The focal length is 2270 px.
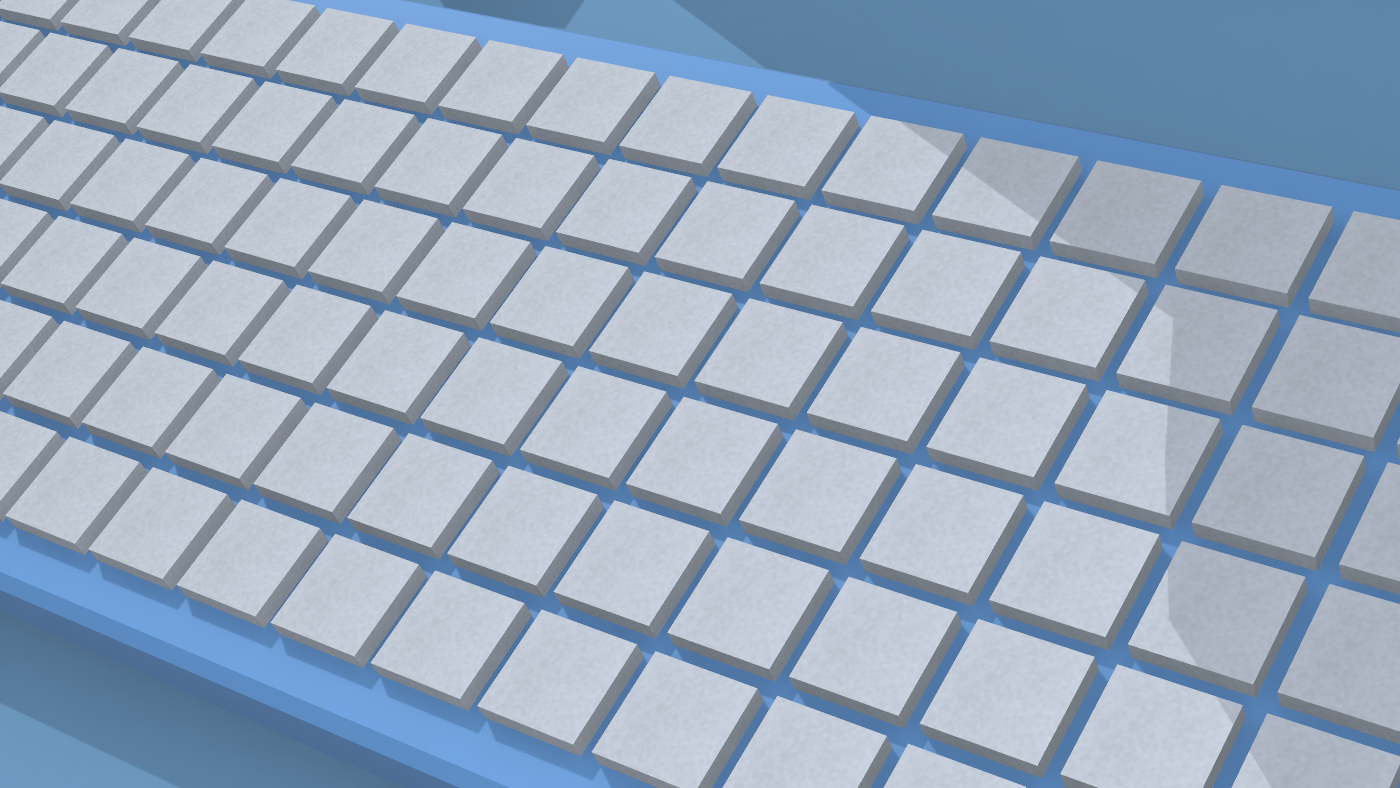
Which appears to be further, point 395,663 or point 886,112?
point 886,112

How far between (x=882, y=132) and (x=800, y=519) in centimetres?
7.1

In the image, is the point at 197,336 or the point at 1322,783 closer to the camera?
the point at 1322,783

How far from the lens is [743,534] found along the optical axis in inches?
12.04

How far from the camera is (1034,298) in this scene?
0.31m

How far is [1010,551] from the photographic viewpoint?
0.29m

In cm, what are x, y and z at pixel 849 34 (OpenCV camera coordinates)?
(2.6, -6.2, 38.9)

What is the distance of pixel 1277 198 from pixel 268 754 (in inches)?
6.42

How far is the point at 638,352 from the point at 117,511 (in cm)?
8.5

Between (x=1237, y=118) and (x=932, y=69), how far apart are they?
53mm

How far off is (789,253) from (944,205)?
0.077ft

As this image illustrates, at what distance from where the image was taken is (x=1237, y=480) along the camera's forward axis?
0.28m

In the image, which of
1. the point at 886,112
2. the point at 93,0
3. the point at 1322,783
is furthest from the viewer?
the point at 93,0

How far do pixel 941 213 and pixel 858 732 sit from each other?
0.282ft

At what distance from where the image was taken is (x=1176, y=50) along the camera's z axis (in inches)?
14.28

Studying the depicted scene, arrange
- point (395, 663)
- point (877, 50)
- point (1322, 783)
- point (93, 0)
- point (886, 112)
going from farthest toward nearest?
point (93, 0) → point (877, 50) → point (886, 112) → point (395, 663) → point (1322, 783)

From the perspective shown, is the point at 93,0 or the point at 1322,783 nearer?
the point at 1322,783

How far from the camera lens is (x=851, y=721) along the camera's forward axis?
0.28 metres

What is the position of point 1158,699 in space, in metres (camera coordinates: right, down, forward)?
(0.054, 0.036, 0.268)

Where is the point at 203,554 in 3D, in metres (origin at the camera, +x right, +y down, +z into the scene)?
(-0.072, 0.023, 0.330)

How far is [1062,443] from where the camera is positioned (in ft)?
0.98

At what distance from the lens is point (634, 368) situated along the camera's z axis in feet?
1.08

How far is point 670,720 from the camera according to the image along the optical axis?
0.941ft
